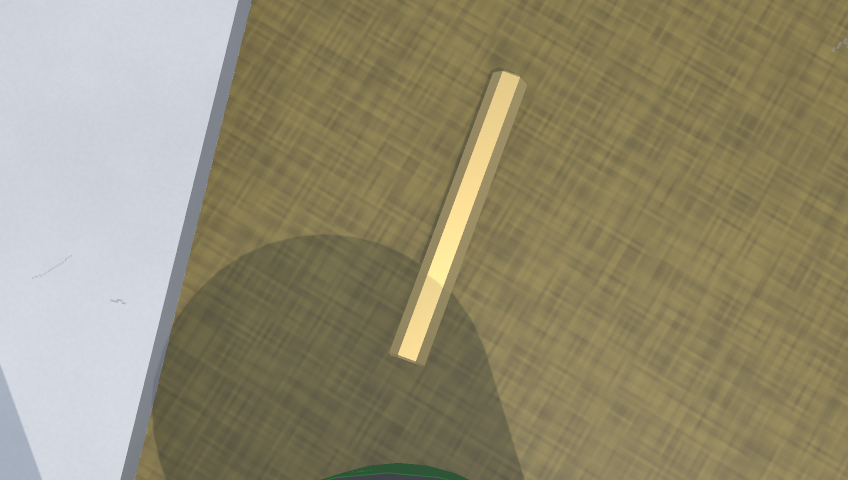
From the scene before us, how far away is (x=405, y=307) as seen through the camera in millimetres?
263

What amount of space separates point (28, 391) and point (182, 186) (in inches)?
1.96

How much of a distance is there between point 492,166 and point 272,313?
0.180 ft

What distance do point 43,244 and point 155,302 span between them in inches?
1.00

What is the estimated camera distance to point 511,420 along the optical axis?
10.21 inches

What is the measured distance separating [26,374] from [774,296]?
15.2 centimetres

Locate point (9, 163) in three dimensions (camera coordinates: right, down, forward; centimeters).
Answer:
(-8.3, -1.5, 25.4)

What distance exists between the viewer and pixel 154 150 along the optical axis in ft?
0.835

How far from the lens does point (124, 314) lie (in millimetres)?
249

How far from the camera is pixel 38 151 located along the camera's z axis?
0.254 metres

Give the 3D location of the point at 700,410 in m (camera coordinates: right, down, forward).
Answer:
(0.057, 0.035, 0.260)

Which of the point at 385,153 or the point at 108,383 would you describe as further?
the point at 385,153

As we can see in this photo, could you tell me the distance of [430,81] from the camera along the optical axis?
0.271m

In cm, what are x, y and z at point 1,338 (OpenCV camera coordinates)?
(-8.3, 1.9, 24.8)

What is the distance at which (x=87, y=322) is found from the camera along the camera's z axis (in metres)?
0.249

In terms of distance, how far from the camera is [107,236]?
9.90 inches

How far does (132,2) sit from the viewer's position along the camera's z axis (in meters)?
0.259
